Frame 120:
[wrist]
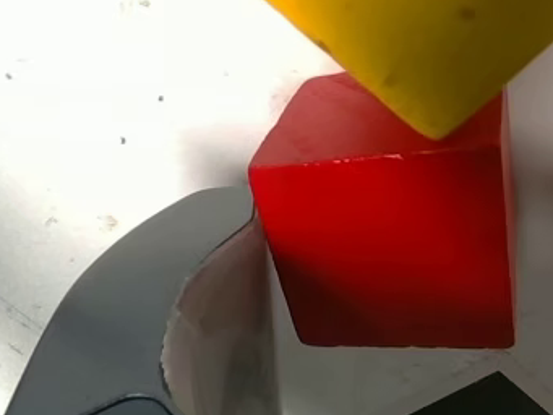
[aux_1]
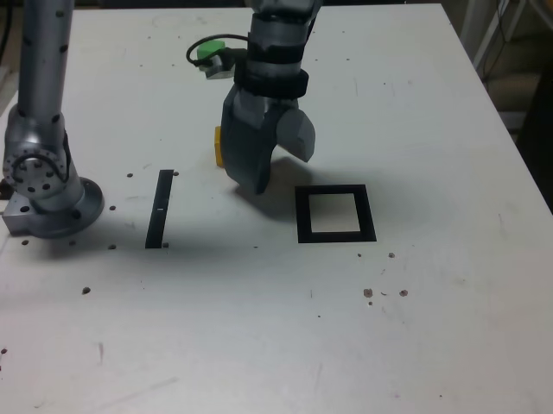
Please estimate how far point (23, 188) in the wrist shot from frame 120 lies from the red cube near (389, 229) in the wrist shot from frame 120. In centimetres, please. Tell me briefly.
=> Close to 11.9 cm.
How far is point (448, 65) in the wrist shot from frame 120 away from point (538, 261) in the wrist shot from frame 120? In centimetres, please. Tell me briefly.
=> roughly 7.5 cm
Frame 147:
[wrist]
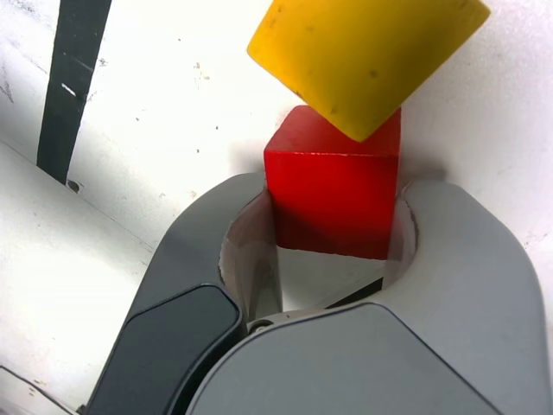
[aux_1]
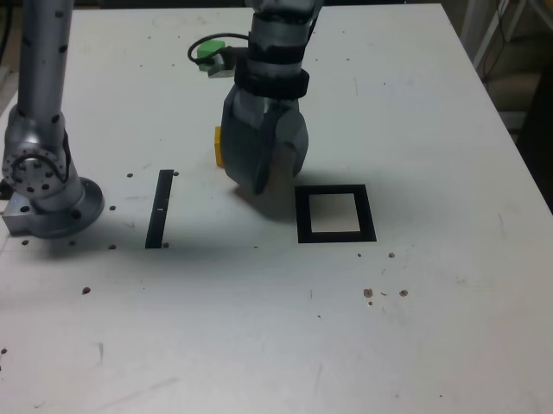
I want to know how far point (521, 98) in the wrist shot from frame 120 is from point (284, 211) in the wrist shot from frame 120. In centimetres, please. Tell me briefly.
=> Just about 5.5 cm.
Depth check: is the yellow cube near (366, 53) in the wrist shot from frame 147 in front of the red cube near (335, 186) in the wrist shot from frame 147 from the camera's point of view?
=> Yes.
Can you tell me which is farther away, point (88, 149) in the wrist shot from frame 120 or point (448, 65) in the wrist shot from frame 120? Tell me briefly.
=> Point (88, 149) in the wrist shot from frame 120, I'd say.
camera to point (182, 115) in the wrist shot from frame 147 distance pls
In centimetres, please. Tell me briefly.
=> 15.2 cm.
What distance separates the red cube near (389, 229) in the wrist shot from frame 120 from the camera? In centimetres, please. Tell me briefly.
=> Depth: 10.4 cm.
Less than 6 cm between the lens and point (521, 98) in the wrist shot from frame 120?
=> No.
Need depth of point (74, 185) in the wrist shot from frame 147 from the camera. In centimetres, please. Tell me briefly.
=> 20.4 cm, roughly.
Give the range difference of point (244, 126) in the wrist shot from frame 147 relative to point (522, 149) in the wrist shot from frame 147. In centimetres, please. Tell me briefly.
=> 2.8 cm, approximately.
